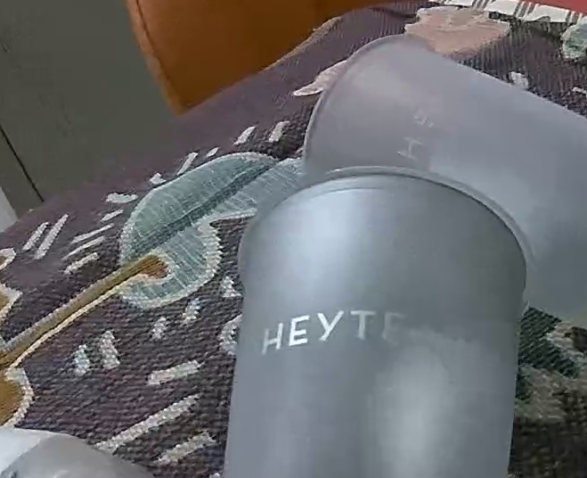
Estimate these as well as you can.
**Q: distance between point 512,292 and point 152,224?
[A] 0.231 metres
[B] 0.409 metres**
[A]

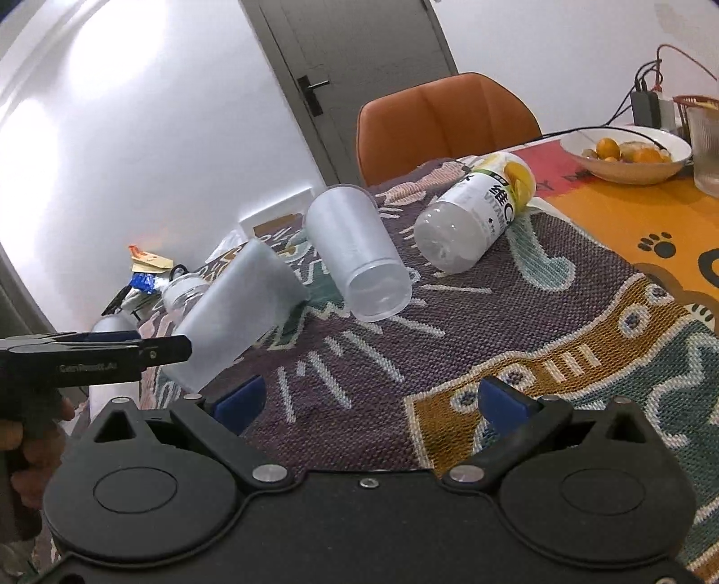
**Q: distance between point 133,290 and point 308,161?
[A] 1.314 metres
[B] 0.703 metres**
[A]

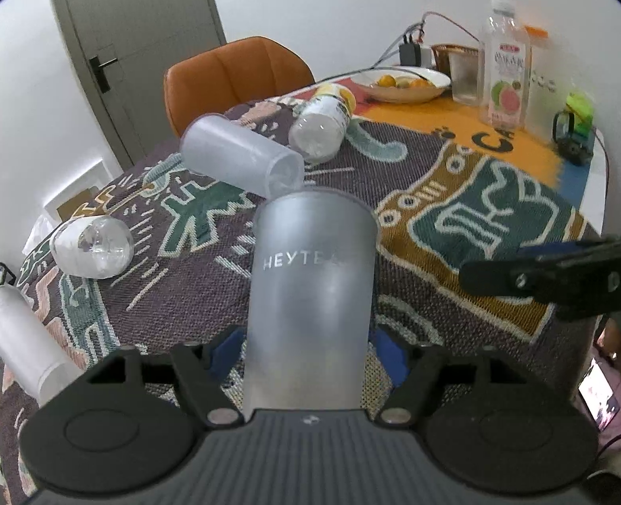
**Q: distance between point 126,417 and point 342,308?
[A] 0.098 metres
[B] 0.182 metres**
[A]

